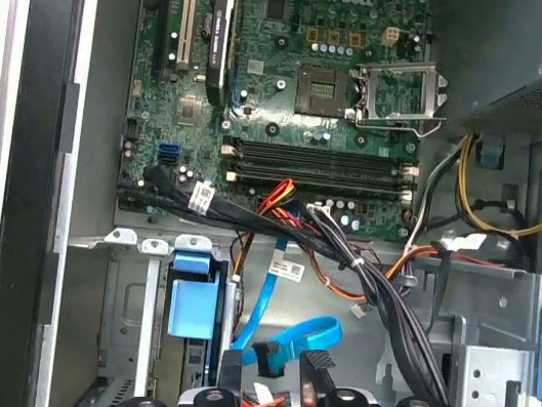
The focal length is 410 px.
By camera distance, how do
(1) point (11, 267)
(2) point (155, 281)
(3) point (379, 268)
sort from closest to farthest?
(1) point (11, 267), (2) point (155, 281), (3) point (379, 268)

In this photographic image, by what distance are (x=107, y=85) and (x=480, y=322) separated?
280 millimetres

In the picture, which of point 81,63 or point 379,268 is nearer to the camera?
point 81,63

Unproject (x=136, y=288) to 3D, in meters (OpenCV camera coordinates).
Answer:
(-0.114, 0.072, 0.336)

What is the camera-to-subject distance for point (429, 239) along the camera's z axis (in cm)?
36.0

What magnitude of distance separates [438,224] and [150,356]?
0.269 metres

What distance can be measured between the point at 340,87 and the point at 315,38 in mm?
46

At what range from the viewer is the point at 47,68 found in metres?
0.172

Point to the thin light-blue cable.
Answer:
(293, 334)

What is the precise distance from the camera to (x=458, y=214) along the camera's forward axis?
1.183 feet

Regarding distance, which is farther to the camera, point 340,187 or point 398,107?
point 398,107

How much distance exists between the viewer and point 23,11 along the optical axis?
0.346 meters

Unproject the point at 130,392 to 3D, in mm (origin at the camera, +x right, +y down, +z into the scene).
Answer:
(-102, 138, 287)

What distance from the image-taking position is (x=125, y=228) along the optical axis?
33.6 cm

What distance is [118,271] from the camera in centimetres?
33.5

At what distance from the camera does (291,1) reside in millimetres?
352

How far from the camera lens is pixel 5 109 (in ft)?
1.112

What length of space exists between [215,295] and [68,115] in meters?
0.106
